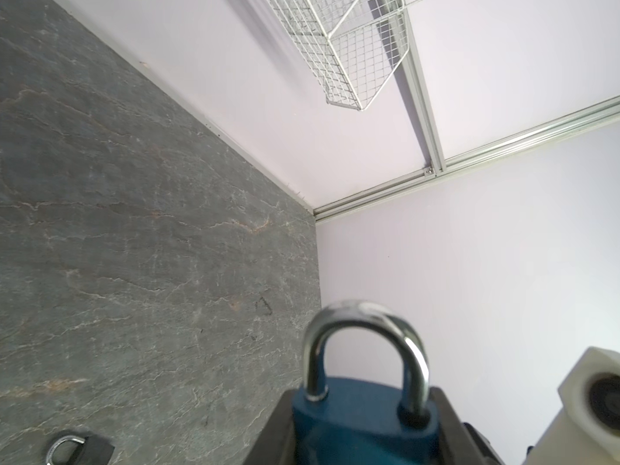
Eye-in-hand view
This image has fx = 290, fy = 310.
The Euclidean distance from the blue padlock at (364, 426) to point (64, 435) measures 355mm.
As for point (555, 16) and the black padlock at (80, 452), the farther away is point (555, 16).
The z-distance from the camera to the blue padlock at (364, 426) is 67mm.
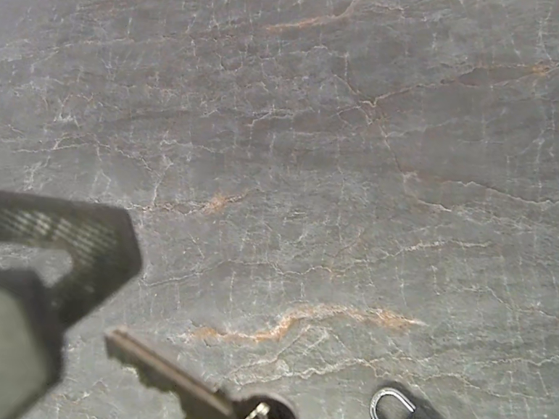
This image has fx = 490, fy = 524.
The Euclidean distance from point (258, 274) to point (501, 408) measures 182mm.
As for point (501, 408) and point (237, 180), the farther away is point (237, 180).
The z-distance from the camera to point (543, 233) is 337mm.
